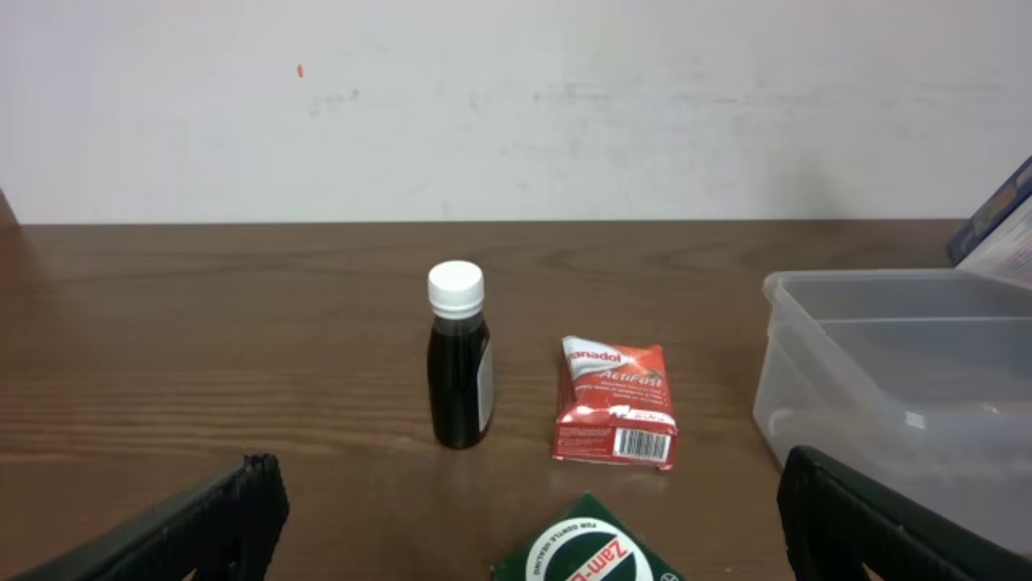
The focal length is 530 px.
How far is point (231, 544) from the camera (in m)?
0.080
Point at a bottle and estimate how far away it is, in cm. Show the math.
Location: (460, 372)
Endpoints: (428, 355), (491, 355)
Apparent span = 491 - 428 = 63 px
Actual span ≈ 3.6 cm
Distance from the camera = focal length * actual span / apparent span = 530 * 3.6 / 63 = 30.3 cm
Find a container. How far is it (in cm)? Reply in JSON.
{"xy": [897, 378], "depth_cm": 33.0}
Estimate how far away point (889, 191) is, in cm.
60.9
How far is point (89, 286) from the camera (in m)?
0.493
